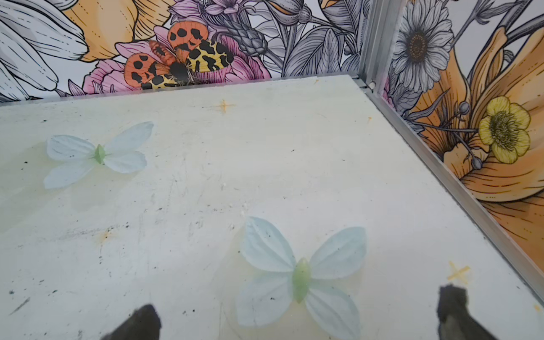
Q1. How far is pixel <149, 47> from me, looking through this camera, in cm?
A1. It's 40.0 cm away.

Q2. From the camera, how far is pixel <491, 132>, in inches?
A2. Estimated at 11.2 in.

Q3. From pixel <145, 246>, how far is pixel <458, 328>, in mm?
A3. Estimated: 222 mm.

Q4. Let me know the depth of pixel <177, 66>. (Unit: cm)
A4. 42.5 cm or so.

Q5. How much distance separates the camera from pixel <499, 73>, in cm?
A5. Maybe 26.4 cm.

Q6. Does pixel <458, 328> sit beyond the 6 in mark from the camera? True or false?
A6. False

